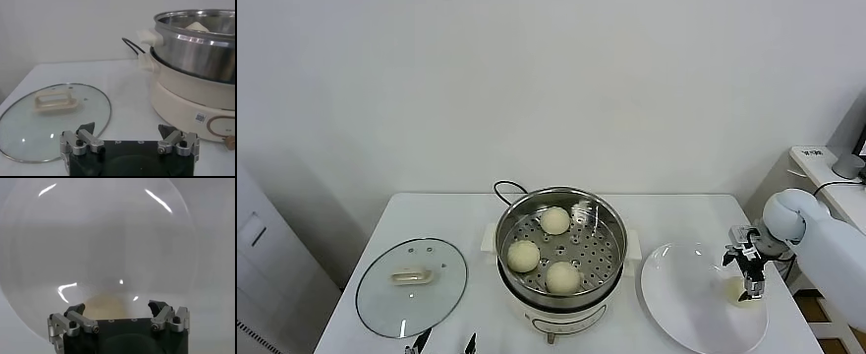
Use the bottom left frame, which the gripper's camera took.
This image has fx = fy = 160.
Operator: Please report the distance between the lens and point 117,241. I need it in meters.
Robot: around 0.264 meters
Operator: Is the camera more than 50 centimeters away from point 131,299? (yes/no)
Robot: no
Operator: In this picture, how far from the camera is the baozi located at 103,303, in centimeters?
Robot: around 26.3 centimeters
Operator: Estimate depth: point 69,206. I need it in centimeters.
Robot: around 24.6 centimeters
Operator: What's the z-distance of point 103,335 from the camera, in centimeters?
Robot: around 13.8 centimeters
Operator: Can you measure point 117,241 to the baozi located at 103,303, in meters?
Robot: around 0.106 meters
